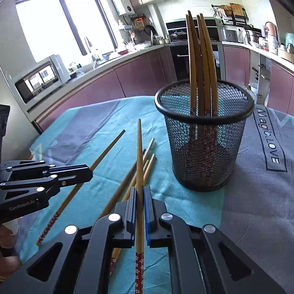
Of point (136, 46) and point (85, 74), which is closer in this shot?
point (85, 74)

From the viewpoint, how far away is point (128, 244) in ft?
0.189

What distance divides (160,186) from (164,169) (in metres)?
0.024

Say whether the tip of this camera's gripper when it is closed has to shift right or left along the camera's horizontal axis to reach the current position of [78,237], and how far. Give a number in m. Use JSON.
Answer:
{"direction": "left", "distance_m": 0.029}

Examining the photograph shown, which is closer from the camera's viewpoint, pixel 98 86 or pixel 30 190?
pixel 30 190

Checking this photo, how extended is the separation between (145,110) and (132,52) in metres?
1.364

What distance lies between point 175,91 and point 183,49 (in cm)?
221.6

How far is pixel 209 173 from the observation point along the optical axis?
122 millimetres

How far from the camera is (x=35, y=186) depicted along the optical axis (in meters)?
0.095

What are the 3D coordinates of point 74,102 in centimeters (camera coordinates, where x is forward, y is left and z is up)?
(68.9, 40.8, 26.2)

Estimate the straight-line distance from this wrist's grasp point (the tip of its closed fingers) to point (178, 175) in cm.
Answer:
5.3

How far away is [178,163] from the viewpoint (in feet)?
0.466

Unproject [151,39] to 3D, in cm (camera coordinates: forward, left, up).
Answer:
(192.3, -10.5, 190.3)

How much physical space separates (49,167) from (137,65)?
141.4cm

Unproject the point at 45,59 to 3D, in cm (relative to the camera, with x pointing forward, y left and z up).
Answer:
(56.8, 62.5, 57.6)

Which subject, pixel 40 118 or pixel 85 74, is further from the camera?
pixel 85 74

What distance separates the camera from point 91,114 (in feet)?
1.188

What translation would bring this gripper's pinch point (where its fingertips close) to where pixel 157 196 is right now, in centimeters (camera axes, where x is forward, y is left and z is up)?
(2.4, -1.8, -1.1)

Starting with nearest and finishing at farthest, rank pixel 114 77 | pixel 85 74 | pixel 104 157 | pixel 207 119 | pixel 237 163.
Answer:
pixel 207 119, pixel 237 163, pixel 104 157, pixel 85 74, pixel 114 77

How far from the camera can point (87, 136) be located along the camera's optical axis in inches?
11.30

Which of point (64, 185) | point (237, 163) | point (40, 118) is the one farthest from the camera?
point (40, 118)

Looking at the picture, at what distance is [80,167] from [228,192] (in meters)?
0.175

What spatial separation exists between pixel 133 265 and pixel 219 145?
0.438ft

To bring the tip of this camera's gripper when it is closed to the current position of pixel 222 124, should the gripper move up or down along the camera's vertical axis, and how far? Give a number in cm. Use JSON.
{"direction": "up", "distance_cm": 6.0}

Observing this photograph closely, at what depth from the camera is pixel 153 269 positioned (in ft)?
0.298

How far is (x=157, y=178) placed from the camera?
17.0cm

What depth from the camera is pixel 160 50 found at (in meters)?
1.772
